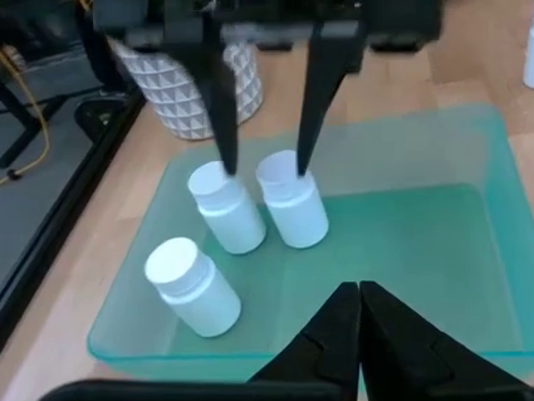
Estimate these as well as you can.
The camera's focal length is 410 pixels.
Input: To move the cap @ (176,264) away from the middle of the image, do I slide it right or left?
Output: left
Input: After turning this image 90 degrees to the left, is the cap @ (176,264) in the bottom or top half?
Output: bottom
